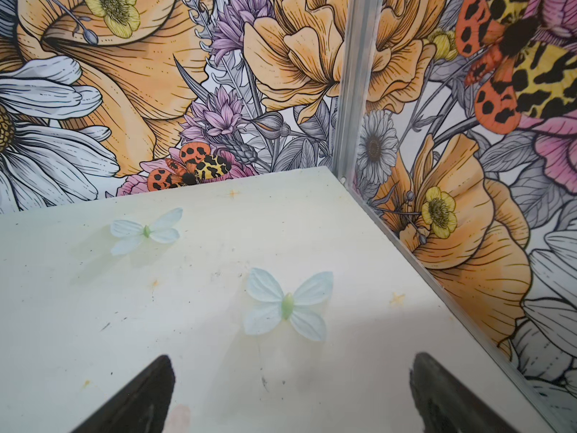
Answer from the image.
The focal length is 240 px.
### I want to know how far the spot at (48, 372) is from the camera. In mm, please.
Maybe 213 millimeters.

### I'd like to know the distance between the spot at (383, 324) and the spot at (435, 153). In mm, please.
207 millimeters or so.

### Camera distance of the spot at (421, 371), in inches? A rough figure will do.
That's 3 inches.

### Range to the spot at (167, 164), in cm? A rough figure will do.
Its depth is about 44 centimeters.

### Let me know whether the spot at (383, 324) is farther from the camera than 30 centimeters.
No.

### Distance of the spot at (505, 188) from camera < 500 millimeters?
Yes.

